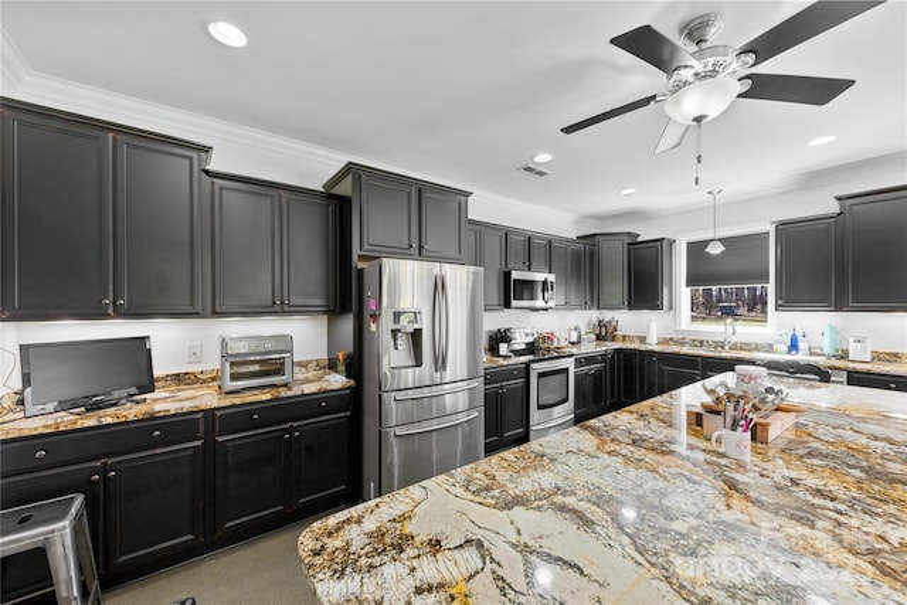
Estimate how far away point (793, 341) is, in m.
3.918
